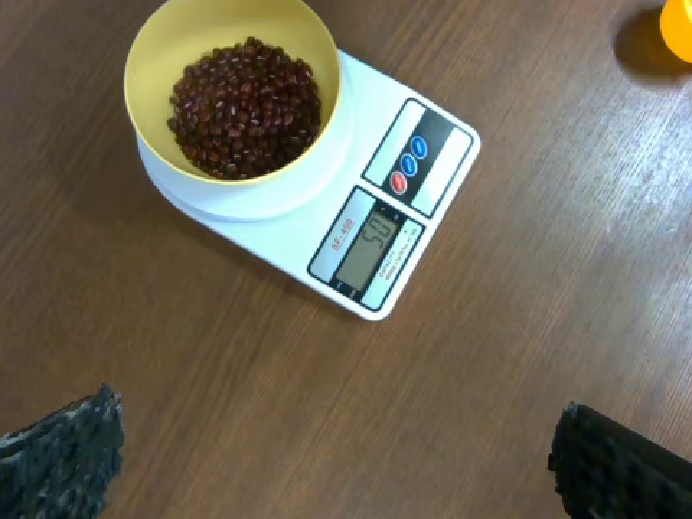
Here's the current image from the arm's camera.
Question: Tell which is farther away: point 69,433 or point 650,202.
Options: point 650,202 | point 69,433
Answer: point 650,202

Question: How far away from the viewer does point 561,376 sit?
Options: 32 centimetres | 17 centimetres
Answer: 32 centimetres

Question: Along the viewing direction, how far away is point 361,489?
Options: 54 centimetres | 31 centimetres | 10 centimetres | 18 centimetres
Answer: 31 centimetres

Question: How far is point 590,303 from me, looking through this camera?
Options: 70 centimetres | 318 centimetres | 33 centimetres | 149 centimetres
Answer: 33 centimetres

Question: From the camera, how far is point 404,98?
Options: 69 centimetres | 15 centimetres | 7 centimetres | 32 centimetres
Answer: 32 centimetres

